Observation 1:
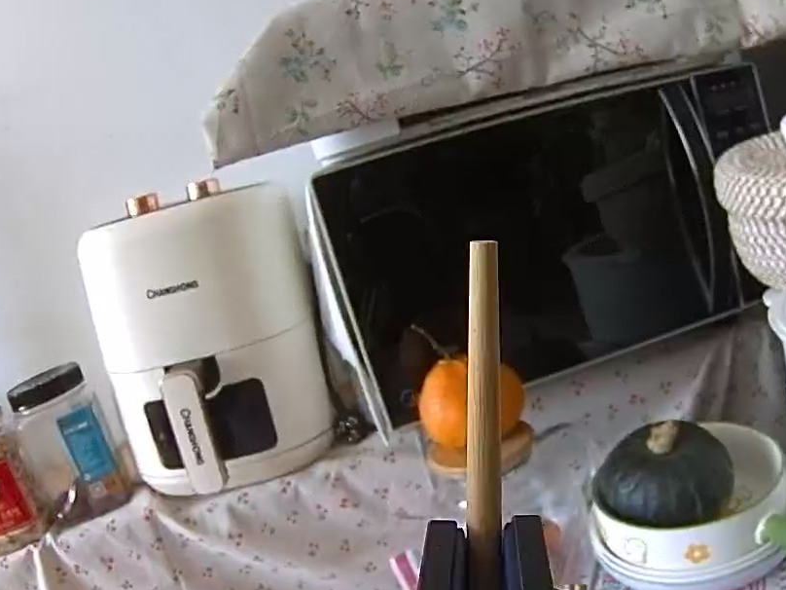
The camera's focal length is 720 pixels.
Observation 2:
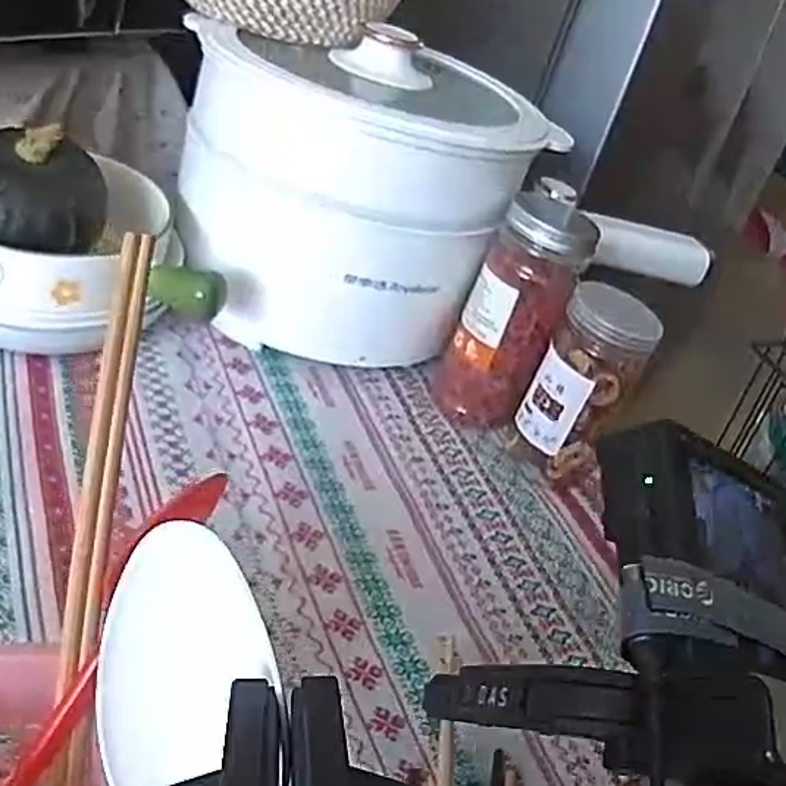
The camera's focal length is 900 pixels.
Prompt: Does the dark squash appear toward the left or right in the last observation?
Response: Left

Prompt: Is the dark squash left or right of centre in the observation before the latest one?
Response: Right

